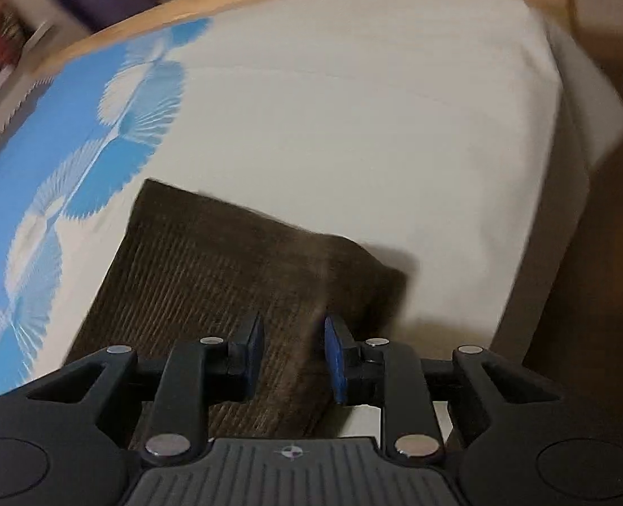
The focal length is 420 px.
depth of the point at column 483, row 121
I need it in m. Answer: 0.248 m
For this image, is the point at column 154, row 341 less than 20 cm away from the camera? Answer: nope
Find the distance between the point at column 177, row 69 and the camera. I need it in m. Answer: 0.503 m
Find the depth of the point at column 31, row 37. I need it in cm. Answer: 106.1 cm
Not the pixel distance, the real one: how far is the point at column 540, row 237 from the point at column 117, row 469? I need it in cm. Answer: 25.5 cm
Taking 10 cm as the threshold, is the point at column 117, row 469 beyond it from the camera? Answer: nope
